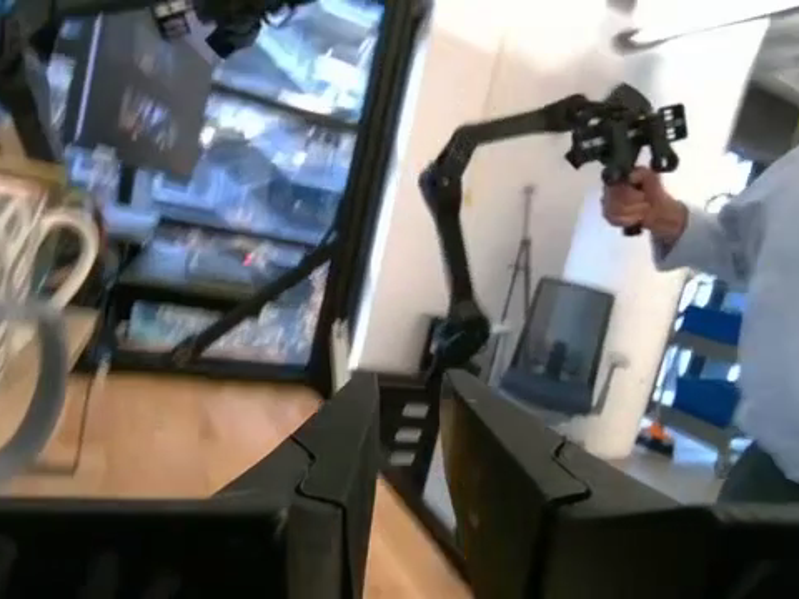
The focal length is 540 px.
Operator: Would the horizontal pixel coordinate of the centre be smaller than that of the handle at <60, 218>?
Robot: no
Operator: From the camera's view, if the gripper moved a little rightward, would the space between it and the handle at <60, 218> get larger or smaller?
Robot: larger
